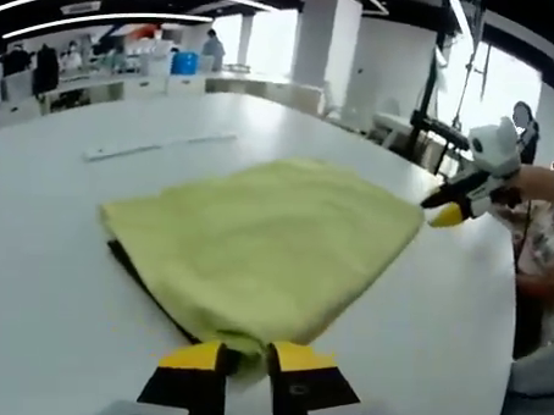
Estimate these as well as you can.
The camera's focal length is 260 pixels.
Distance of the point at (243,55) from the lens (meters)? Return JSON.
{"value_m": 5.046}
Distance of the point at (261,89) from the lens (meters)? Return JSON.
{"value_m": 2.761}
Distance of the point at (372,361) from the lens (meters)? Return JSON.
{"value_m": 0.147}
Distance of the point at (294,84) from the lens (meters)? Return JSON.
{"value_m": 2.971}
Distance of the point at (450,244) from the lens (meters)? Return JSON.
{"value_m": 0.314}
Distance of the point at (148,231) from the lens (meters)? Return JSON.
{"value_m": 0.211}
